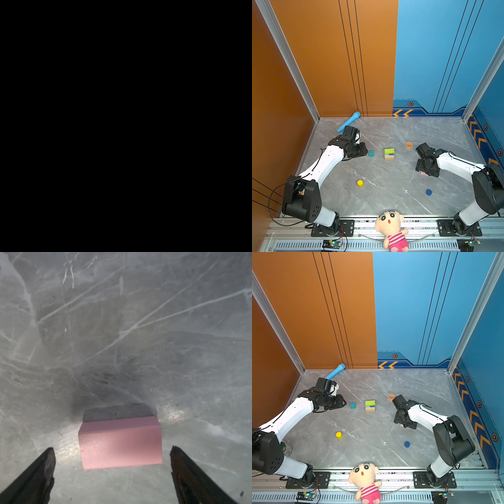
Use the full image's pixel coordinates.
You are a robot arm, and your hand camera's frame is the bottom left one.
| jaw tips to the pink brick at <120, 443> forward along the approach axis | 0.9 cm |
